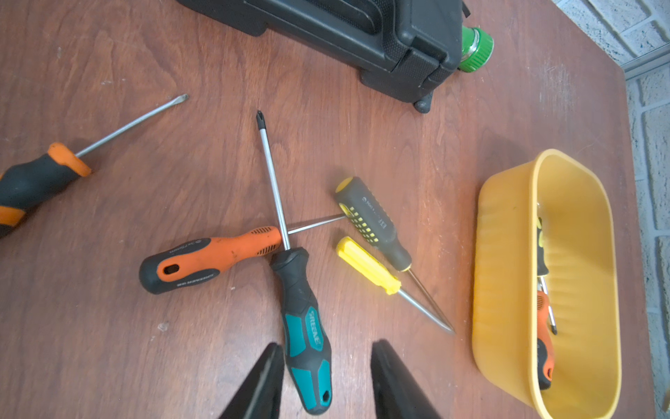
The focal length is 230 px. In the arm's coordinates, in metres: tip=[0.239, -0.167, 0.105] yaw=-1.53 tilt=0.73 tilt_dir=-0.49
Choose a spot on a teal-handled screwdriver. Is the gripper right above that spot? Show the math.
Teal-handled screwdriver: pixel (308, 344)
Spot straight below the gripper: (286, 309)
Gap right in the image: about 0.013 m
Gap up in the image: about -0.021 m
Image right, in the arm's axes = (cos(yaw), sin(yaw)) = (cos(-1.53), sin(-1.53)) = (0.041, -0.999)
Image up, in the arm's axes = (-sin(yaw), cos(yaw)) = (0.999, 0.041)
Move = gap right * image right + gap up * image up = 0.013 * (0.041, -0.999) + (-0.021) * (0.999, 0.041) = (-0.020, -0.014) m
Goal = tip + move = (0.239, -0.167) + (-0.020, -0.014) = (0.219, -0.181) m
Length of the move = sqrt((-0.020)^2 + (-0.014)^2) = 0.024 m
Lined up (within 0.02 m)? 0.024 >= 0.02, so no
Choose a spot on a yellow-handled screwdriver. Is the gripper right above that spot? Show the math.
Yellow-handled screwdriver: pixel (354, 255)
Spot straight below the gripper: (286, 309)
Gap right in the image: about 0.057 m
Gap up in the image: about 0.034 m
Image right, in the arm's axes = (cos(yaw), sin(yaw)) = (cos(-1.53), sin(-1.53)) = (0.041, -0.999)
Image up, in the arm's axes = (-sin(yaw), cos(yaw)) = (0.999, 0.041)
Move = gap right * image right + gap up * image up = 0.057 * (0.041, -0.999) + 0.034 * (0.999, 0.041) = (0.036, -0.056) m
Goal = tip + move = (0.239, -0.167) + (0.036, -0.056) = (0.275, -0.223) m
Length of the move = sqrt(0.036^2 + (-0.056)^2) = 0.067 m
Lined up (within 0.02 m)? 0.067 >= 0.02, so no
